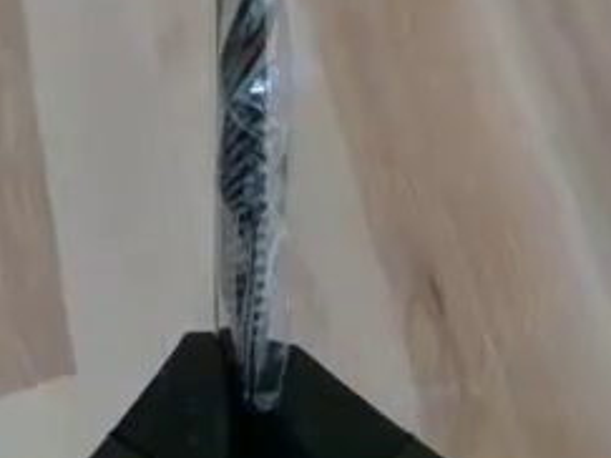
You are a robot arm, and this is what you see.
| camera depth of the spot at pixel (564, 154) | 7.6 in |
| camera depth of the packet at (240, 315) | 3.8 in |
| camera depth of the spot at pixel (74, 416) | 8.5 in |
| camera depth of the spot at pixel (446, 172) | 7.9 in |
